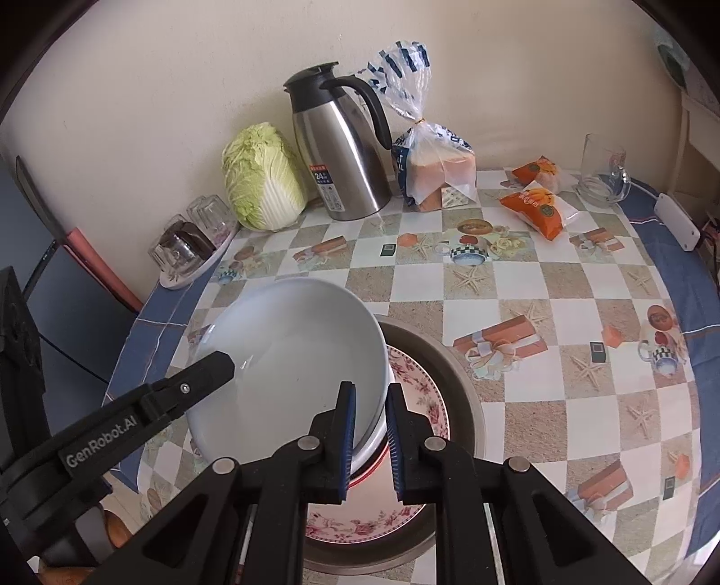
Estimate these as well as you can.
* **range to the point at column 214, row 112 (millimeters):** 417
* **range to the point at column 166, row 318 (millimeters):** 490
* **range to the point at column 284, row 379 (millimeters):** 160
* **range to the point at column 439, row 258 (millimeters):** 357
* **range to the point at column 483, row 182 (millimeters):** 432
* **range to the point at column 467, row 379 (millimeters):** 202
